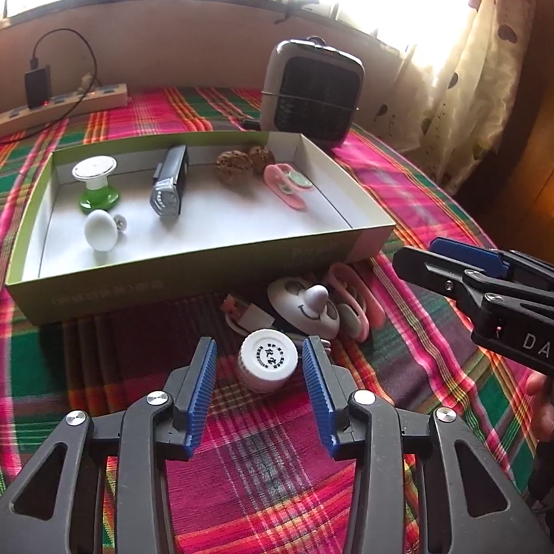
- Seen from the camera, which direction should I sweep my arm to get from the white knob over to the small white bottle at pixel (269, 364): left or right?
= right
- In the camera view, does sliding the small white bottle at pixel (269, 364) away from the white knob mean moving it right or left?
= right
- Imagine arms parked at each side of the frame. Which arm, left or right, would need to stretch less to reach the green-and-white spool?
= left
